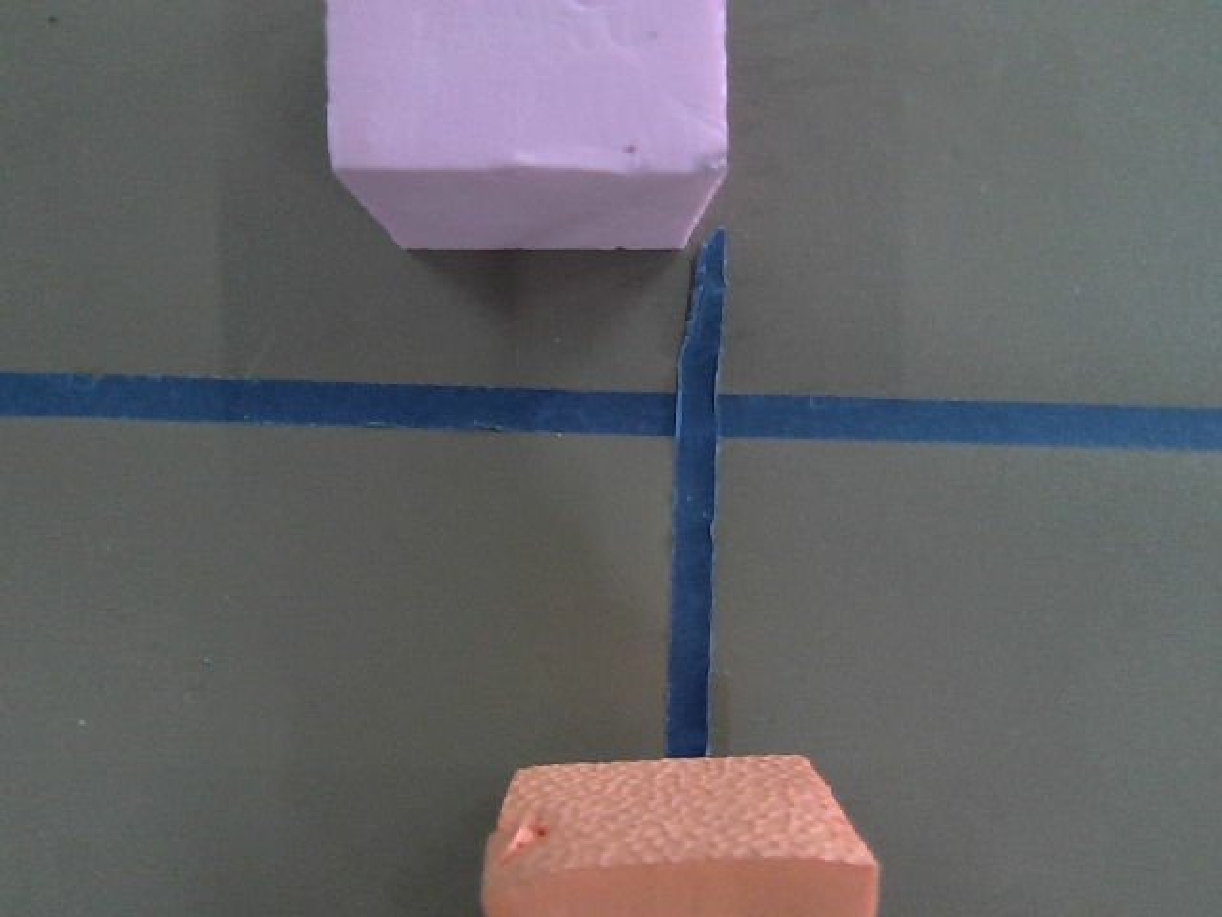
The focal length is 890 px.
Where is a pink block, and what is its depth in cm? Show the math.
Position in the image: (493, 123)
Endpoints: (329, 125), (726, 125)
Size in the image = 726 - 329 = 397 px
True size ~ 6.2 cm
Distance from the camera = focal length * true size / size in the image = 890 * 6.2 / 397 = 13.9 cm
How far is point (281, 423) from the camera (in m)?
0.20
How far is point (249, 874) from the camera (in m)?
0.20
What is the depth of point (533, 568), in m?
0.20
